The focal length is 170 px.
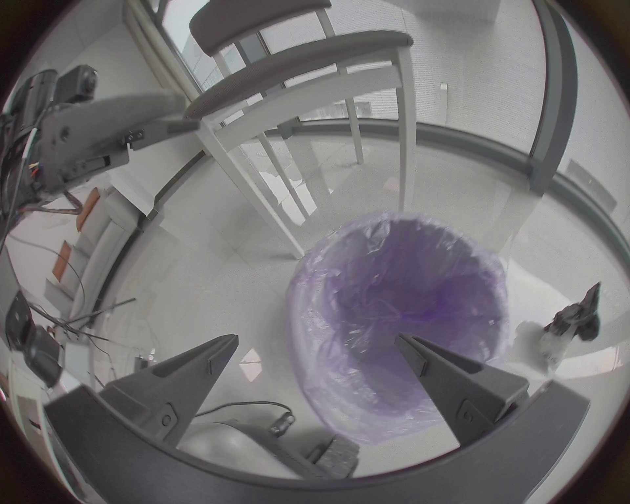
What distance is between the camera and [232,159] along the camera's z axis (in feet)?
0.881
